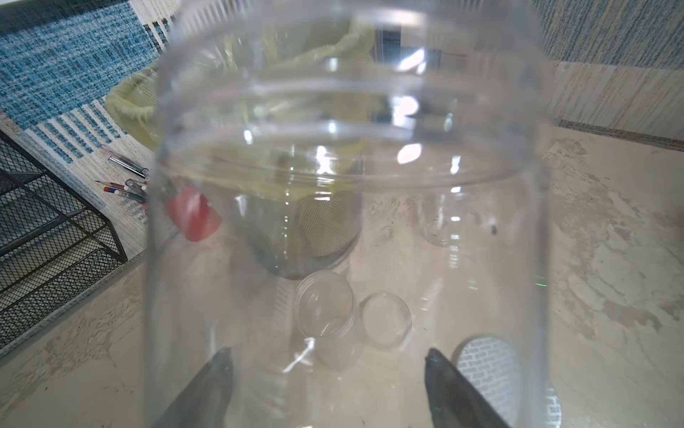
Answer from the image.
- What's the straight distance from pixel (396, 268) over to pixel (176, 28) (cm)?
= 49.0
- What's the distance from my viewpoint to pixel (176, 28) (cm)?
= 37.3
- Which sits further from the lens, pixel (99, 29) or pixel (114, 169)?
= pixel (114, 169)
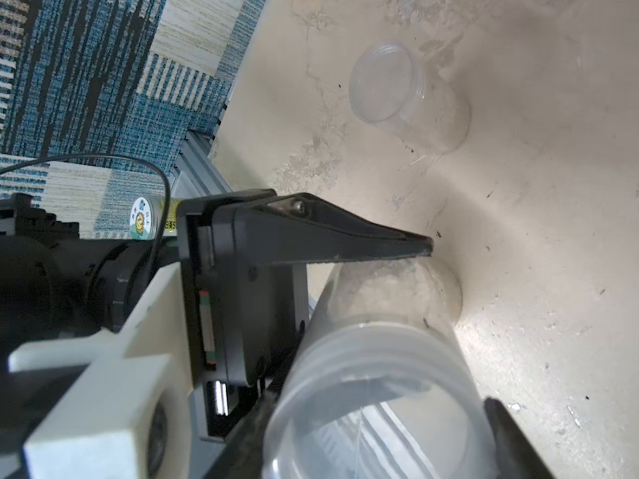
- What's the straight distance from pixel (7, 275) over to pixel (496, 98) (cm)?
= 36.8
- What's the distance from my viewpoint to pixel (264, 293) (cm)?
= 17.1
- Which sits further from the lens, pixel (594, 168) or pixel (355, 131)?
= pixel (355, 131)
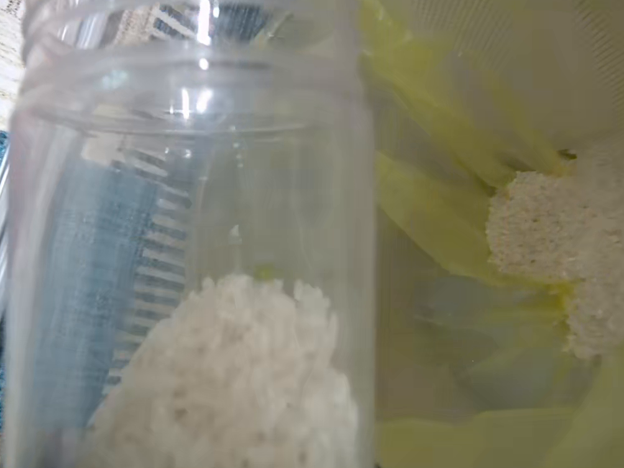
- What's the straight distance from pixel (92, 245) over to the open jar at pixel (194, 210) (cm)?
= 1.7
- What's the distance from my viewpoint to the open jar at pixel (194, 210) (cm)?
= 6.4
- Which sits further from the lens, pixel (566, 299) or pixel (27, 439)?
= pixel (566, 299)
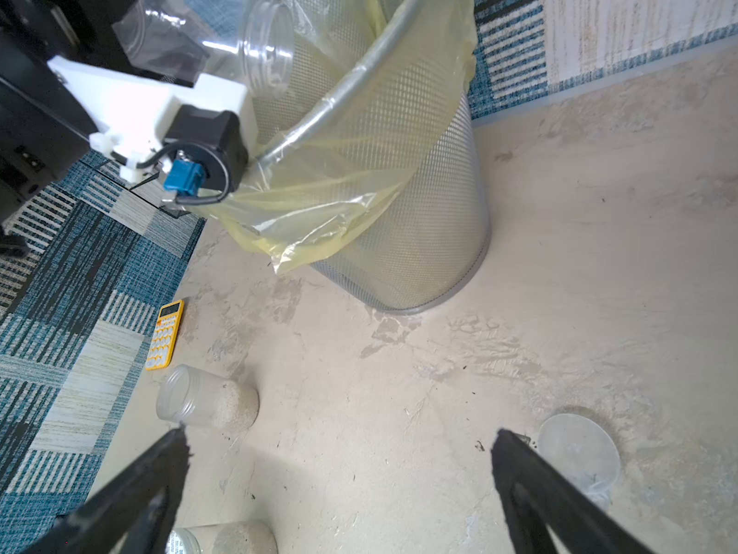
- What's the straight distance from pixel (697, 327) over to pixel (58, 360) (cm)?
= 97.9
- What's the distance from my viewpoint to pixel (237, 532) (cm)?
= 33.8
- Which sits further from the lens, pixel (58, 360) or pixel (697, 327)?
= pixel (58, 360)
